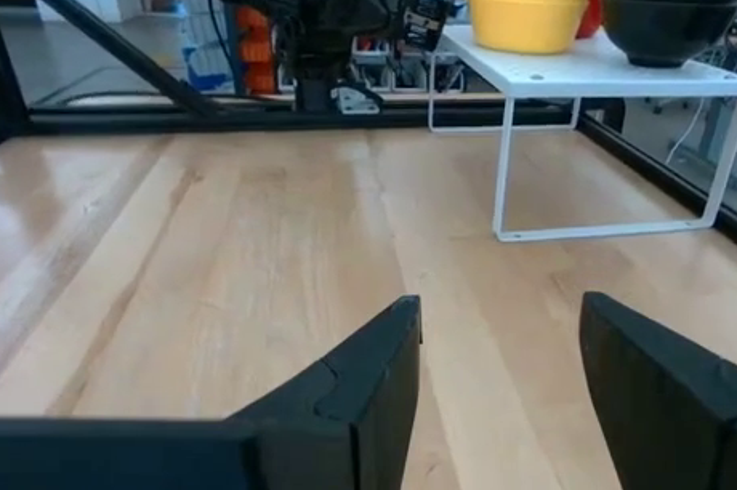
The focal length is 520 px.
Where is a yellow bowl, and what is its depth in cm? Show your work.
Pixel: (527, 24)
Edge pixels: (471, 22), (579, 25)
Apparent size = sqrt((579 - 471)^2 + (25 - 22)^2) = 108 px
True size ≈ 10.2 cm
Depth = focal length * true size / apparent size = 520 * 10.2 / 108 = 49.1 cm
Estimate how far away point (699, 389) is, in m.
0.065
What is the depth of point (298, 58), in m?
0.648
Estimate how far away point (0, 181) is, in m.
0.509
